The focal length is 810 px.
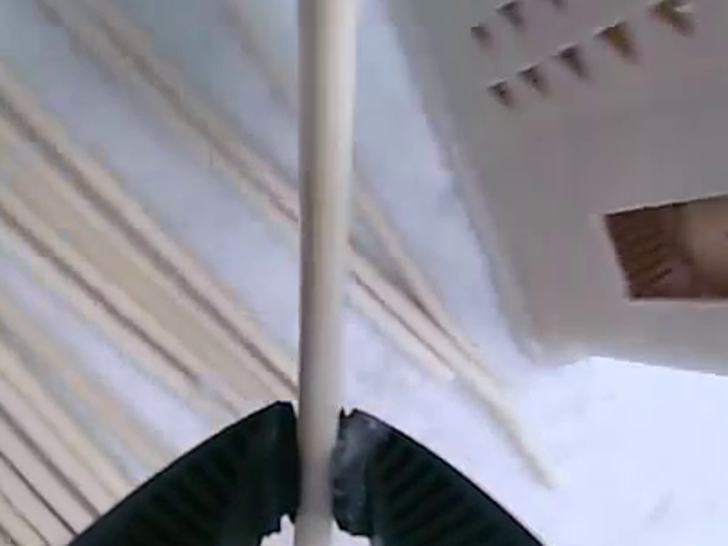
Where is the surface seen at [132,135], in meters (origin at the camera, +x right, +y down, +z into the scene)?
(-0.065, -0.038, 0.226)

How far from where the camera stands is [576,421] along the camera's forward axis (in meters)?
0.272

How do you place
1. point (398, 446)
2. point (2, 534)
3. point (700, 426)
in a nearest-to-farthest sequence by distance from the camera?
point (398, 446)
point (2, 534)
point (700, 426)

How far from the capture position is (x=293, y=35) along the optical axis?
0.814ft

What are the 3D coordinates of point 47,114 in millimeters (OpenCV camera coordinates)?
(-84, -42, 215)

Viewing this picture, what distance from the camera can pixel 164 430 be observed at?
0.223m

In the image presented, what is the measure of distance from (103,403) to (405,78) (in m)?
0.127

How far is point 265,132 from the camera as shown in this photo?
241 mm

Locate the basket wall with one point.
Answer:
[649, 153]

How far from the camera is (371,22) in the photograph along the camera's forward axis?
0.783 feet

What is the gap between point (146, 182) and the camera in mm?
227

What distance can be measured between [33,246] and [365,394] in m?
0.104

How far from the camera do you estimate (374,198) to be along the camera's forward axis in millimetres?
241

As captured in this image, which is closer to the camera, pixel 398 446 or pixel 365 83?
pixel 398 446

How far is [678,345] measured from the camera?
19.4cm

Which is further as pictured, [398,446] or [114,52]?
[114,52]

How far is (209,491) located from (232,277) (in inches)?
5.11

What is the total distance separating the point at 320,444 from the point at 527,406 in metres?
0.148
